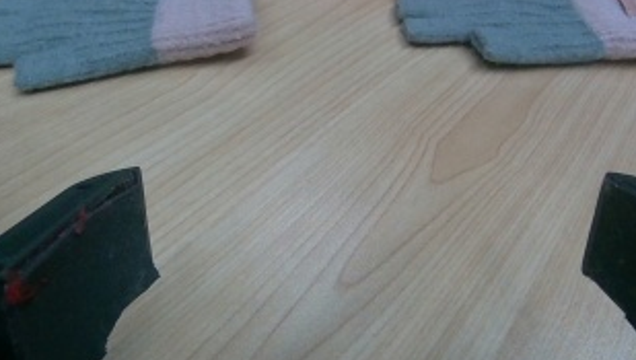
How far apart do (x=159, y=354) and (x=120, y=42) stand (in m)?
0.163

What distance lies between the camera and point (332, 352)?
126mm

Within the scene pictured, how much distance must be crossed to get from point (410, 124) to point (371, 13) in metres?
0.113

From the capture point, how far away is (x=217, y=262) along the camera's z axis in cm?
14.6

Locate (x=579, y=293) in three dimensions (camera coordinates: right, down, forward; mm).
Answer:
(82, 36, 139)

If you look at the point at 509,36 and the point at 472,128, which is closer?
the point at 472,128

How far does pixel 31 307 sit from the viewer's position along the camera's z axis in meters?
0.060

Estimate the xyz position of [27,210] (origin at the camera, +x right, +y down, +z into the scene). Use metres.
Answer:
(-0.103, 0.011, 0.160)

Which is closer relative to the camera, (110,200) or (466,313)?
(110,200)

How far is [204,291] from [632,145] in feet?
0.608

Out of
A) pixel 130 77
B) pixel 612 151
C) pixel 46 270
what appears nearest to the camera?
pixel 46 270

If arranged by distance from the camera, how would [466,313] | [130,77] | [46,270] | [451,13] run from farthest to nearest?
[451,13], [130,77], [466,313], [46,270]

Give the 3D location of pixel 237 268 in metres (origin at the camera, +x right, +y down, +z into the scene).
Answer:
(-0.026, 0.028, 0.145)

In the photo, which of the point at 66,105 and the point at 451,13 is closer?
the point at 66,105

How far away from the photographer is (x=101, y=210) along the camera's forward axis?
0.075 meters

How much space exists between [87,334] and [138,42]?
18.4cm

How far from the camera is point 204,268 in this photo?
145 millimetres

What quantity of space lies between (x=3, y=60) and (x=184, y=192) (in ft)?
0.455

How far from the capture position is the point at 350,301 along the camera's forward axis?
0.137 m

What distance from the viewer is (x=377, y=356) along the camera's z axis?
4.92 inches

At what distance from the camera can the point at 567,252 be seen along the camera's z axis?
150mm

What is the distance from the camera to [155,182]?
0.564 ft
